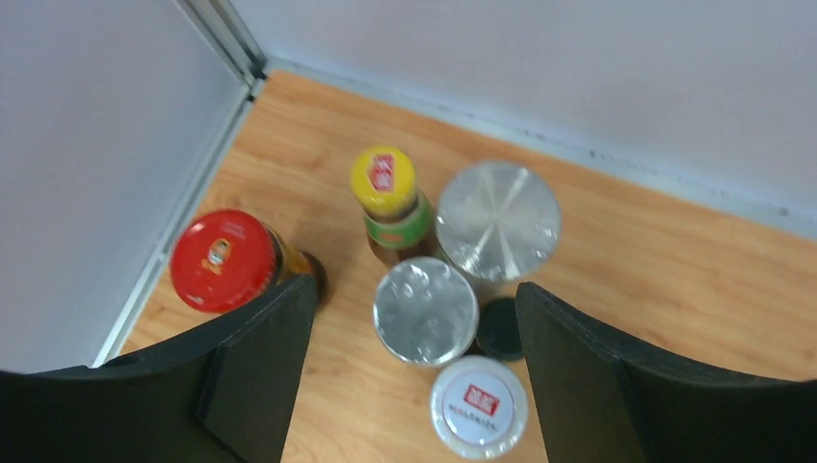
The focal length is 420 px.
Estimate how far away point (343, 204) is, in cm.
40.3
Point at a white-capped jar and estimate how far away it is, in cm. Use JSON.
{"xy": [478, 393], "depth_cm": 25.8}
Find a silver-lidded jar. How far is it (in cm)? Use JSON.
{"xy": [427, 309], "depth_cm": 22.2}
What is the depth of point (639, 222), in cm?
37.4
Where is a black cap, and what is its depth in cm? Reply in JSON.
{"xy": [497, 332], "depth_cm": 26.0}
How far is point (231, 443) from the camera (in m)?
0.085
